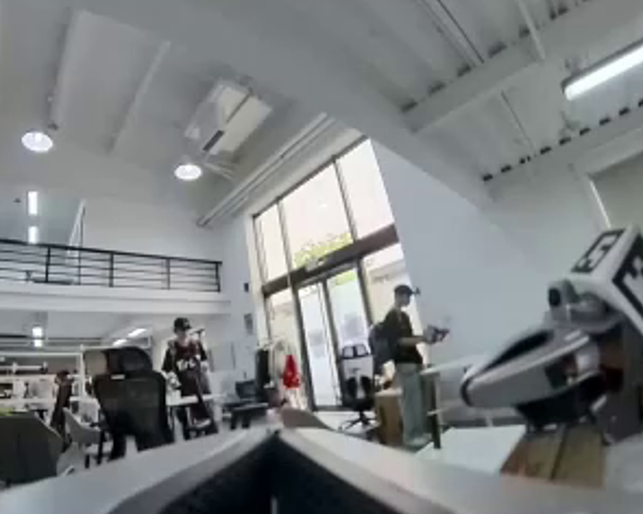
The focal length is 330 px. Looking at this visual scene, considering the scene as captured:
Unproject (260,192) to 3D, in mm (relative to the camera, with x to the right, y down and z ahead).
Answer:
(-1264, -1369, 6761)

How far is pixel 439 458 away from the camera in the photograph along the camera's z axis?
1.345 meters

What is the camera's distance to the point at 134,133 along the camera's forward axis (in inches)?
220.77

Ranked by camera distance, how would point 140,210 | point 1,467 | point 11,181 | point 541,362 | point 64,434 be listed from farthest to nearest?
point 140,210 > point 11,181 > point 64,434 > point 1,467 > point 541,362

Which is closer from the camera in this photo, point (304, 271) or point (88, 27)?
point (88, 27)

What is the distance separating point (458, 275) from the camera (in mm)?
4022

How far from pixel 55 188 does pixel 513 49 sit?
7.014 m

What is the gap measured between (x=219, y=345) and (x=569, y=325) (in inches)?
282.23

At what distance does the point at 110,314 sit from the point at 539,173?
7.160 metres

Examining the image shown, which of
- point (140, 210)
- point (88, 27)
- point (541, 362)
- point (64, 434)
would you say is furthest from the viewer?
point (140, 210)

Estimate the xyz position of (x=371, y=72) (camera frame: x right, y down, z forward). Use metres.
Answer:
(0.351, -1.192, 2.001)

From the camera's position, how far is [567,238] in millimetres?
3267

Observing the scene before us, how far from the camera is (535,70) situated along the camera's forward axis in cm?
185.3

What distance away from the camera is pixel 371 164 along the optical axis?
535.7 centimetres

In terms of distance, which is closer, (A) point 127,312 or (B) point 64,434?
(B) point 64,434

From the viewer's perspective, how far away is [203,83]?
5.128 metres

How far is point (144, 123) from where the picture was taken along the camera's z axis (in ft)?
18.012

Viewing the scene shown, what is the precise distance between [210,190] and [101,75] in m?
3.618

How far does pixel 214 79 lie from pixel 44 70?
9.931ft

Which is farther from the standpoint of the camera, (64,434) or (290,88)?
(64,434)

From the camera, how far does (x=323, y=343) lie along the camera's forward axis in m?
5.772

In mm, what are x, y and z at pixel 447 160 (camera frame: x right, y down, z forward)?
(1143, -864, 2869)

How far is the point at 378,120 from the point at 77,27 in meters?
4.786
